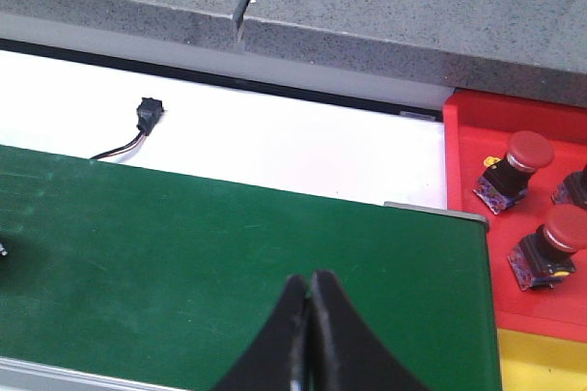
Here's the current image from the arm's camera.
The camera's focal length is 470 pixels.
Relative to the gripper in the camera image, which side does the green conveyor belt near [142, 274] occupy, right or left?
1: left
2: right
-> 1
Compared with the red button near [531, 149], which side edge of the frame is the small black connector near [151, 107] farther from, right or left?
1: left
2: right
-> 2
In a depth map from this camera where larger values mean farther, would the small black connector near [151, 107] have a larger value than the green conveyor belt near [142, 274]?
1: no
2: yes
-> 2
